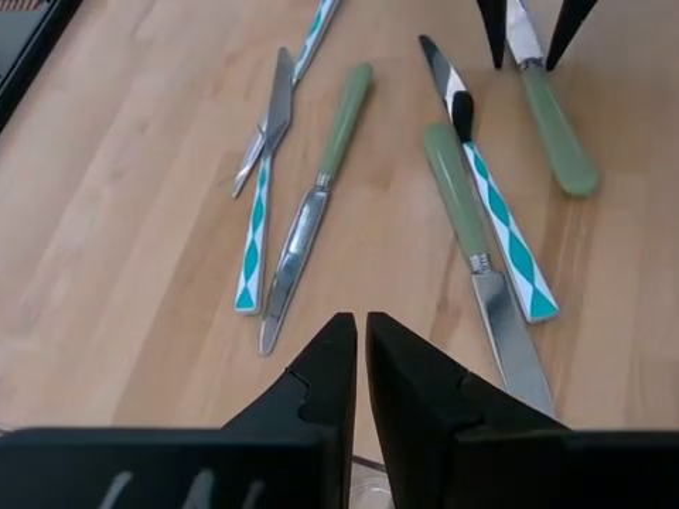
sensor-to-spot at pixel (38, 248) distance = 37.8 cm
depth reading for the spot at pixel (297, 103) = 35.9 cm
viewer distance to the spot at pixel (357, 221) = 29.7 cm
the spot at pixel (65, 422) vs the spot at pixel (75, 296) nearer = the spot at pixel (65, 422)
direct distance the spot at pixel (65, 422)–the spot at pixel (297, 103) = 28.3 cm
